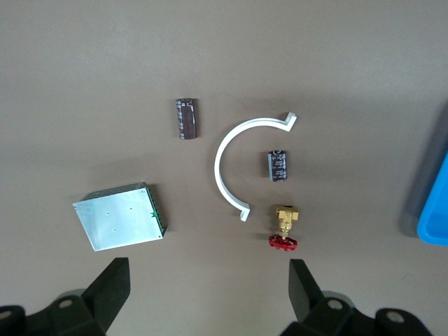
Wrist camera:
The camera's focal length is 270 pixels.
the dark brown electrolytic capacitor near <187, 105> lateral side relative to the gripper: Left.
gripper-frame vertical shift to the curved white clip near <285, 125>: 10.9 cm up.
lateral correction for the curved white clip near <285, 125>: Right.
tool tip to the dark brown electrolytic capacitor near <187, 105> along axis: 26.0 cm.
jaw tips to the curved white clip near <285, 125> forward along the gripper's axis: 26.6 cm.
